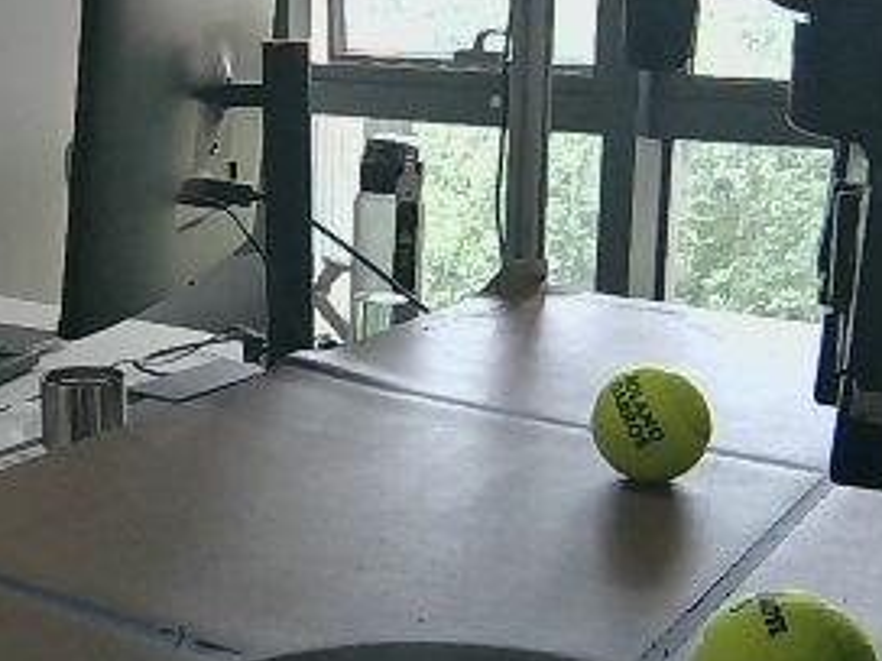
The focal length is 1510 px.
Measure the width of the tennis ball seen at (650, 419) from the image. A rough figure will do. 0.07 meters
